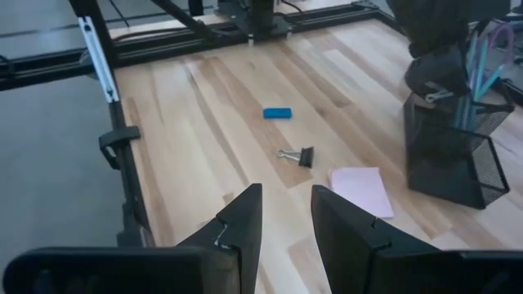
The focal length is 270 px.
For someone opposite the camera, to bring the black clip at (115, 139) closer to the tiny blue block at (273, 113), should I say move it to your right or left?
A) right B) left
B
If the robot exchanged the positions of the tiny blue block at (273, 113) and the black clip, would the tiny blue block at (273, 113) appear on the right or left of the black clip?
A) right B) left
B
